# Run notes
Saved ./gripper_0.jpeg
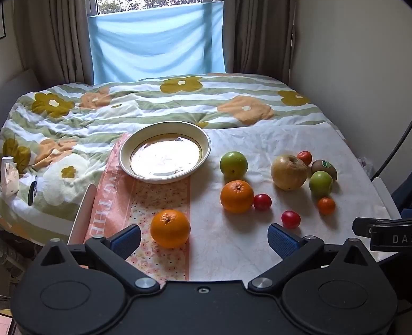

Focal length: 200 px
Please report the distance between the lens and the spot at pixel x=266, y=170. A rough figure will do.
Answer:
411 millimeters
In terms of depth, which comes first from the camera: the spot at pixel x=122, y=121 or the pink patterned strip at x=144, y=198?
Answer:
The pink patterned strip at x=144, y=198
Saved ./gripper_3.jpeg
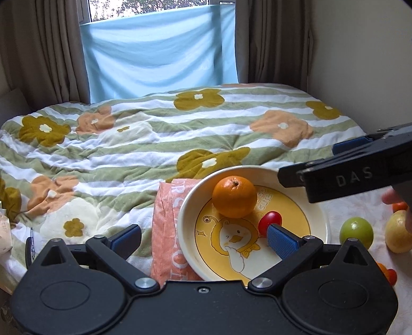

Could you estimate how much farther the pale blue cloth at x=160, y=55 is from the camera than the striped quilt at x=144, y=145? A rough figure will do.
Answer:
475 millimeters
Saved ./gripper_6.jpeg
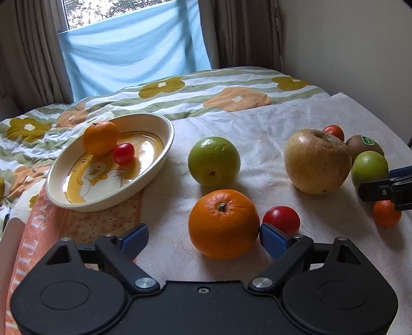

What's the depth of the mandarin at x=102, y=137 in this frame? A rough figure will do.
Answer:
259 millimeters
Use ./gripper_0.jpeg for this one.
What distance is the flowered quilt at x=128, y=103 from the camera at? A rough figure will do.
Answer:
1030 millimeters
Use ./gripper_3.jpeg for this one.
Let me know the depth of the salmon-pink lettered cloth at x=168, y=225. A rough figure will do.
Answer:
261 millimeters
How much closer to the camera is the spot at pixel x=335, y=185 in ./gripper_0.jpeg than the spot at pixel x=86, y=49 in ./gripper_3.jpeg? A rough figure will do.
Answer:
665 millimeters
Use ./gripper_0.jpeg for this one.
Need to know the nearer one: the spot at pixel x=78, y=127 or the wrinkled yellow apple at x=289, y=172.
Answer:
The wrinkled yellow apple at x=289, y=172
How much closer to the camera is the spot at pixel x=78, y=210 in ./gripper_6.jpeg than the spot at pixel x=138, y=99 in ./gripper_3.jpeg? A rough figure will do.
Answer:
872 millimeters
